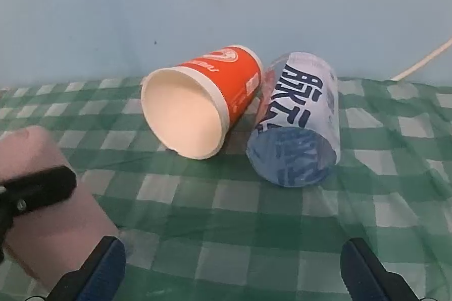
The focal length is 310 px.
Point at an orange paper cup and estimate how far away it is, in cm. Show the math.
Location: (194, 100)
Edges: (192, 59), (221, 146)
Size in pixels = √((221 - 192)² + (146 - 59)²) = 92 px
Physical size ≈ 7.7 cm
Distance from the camera = focal length × physical size / size in pixels = 310 × 7.7 / 92 = 25.9 cm
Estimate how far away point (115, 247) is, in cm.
10.1
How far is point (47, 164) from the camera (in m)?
0.144
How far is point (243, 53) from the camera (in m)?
0.296
